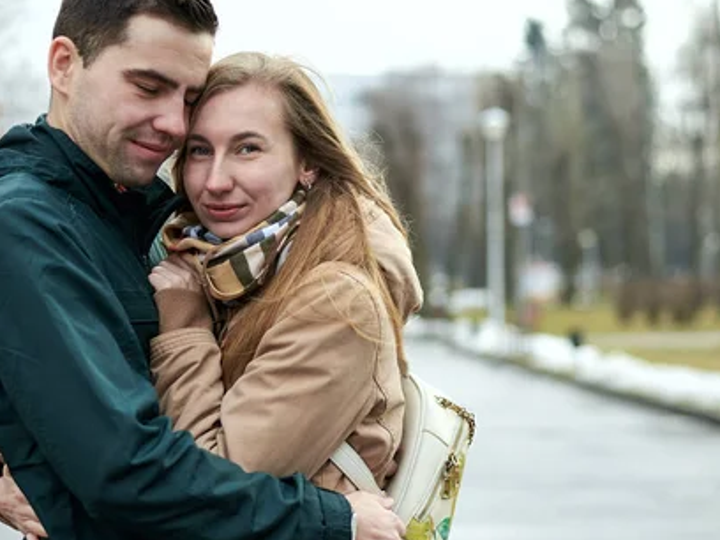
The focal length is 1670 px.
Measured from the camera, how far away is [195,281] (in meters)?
3.03

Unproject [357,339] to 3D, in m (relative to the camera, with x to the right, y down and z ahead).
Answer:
(0.00, 0.12, 2.89)

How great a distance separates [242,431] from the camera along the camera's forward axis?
2.80 meters

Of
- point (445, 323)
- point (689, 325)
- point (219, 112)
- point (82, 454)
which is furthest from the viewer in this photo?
point (445, 323)

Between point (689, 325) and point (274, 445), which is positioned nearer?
point (274, 445)

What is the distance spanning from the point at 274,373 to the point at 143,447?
1.04ft

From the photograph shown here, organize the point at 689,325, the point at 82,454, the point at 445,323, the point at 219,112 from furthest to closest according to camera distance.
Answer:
the point at 445,323, the point at 689,325, the point at 219,112, the point at 82,454

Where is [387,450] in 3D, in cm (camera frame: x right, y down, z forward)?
(5, 32, 300)

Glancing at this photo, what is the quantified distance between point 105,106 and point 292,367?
57cm

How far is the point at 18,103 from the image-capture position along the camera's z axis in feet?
179

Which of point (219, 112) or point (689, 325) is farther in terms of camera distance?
point (689, 325)

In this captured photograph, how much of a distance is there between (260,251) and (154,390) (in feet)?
1.28

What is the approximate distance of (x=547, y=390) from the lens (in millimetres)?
27978

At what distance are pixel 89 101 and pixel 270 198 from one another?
40cm

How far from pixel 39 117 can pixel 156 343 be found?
0.49 m

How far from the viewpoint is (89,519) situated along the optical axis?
273 cm

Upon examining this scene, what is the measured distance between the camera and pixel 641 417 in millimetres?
22165

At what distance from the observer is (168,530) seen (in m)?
2.65

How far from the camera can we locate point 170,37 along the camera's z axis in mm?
2898

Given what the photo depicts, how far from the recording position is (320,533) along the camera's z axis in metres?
2.78

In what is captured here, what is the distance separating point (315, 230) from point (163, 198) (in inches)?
13.4

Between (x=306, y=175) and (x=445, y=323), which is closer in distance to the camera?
(x=306, y=175)

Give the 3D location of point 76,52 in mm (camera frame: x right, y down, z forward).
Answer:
(-501, -386, 2939)
